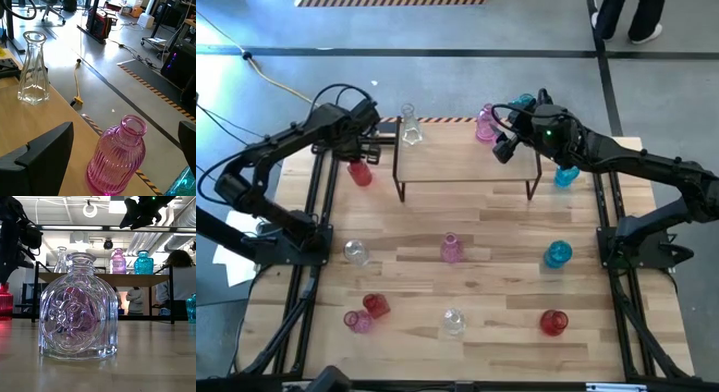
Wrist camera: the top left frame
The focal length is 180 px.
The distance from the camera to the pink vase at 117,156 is 0.7 ft.
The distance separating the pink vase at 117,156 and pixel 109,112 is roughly 5.4 ft.
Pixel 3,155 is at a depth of 0.9 ft.
